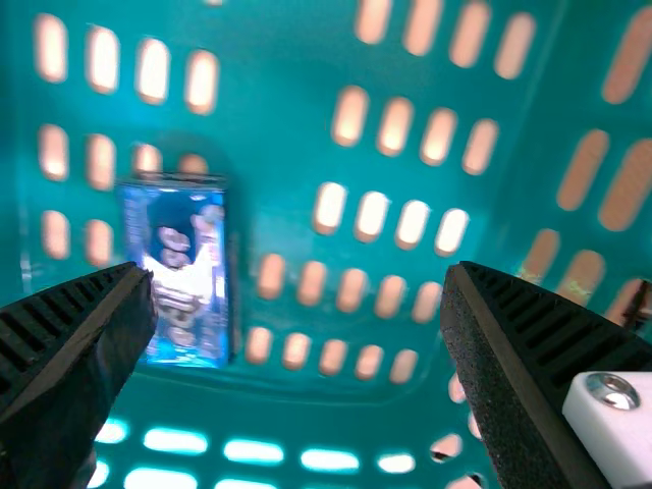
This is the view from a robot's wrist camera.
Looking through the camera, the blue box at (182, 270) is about 151 mm away.
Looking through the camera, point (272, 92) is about 148 mm away.
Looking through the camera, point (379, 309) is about 182 mm away.
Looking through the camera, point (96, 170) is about 156 mm away.
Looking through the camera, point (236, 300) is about 178 mm away.
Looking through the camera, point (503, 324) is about 88 mm away.
